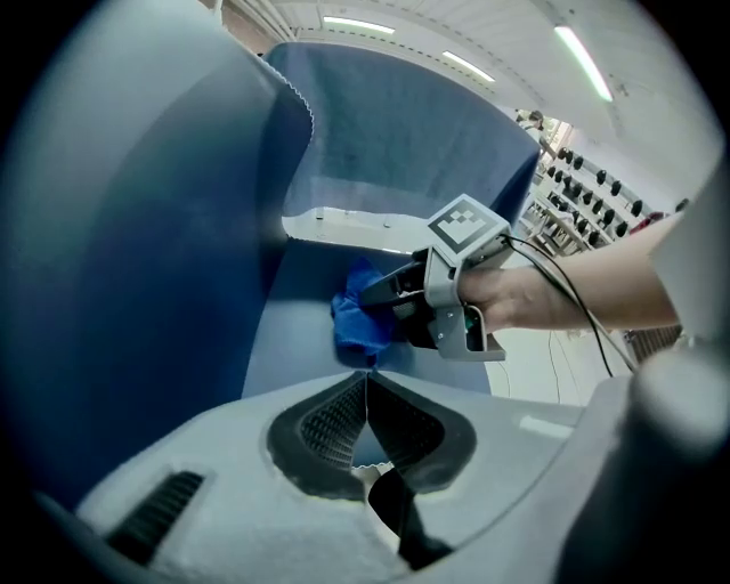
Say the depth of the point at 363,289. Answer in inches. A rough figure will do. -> roughly 9 inches
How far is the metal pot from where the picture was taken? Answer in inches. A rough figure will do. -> No metal pot in view, so I can't say.
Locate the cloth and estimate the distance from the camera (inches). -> 361,314, 9 inches
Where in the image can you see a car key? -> I can't find the car key in this picture.
